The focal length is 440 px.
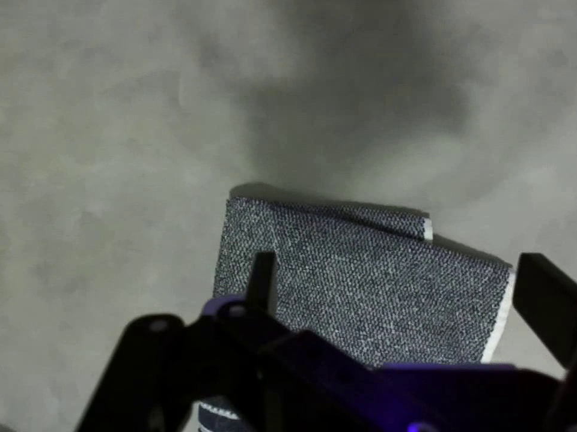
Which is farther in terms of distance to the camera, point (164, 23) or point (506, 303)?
point (164, 23)

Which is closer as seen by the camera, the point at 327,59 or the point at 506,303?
the point at 506,303

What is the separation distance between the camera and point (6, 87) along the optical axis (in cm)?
45.2

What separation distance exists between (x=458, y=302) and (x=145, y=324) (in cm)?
30.2

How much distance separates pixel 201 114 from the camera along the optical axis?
41.2cm

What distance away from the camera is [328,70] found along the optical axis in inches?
15.29

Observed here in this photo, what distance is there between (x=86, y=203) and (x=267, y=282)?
0.356 metres

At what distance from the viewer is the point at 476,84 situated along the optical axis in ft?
1.196

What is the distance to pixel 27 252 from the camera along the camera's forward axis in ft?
1.471

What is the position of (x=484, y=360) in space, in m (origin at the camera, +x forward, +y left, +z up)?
(0.352, -0.161, -0.120)

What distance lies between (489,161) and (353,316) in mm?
174

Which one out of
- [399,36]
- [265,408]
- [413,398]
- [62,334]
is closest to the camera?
[413,398]

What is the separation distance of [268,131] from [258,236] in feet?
0.328

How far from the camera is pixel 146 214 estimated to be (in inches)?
16.66

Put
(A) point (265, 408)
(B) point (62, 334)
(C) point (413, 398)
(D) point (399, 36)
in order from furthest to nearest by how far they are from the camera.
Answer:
1. (B) point (62, 334)
2. (D) point (399, 36)
3. (A) point (265, 408)
4. (C) point (413, 398)

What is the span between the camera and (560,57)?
352 millimetres

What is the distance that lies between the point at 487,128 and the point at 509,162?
0.113ft

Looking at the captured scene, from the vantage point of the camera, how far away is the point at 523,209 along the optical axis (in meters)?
0.357

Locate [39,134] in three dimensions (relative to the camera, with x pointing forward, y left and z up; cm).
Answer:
(44.5, 23.9, 7.9)

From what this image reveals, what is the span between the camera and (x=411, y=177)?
1.229 feet

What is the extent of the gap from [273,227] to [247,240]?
1.00 inches

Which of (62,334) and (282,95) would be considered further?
(62,334)

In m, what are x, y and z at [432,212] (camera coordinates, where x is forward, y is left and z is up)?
(0.371, -0.124, 0.003)
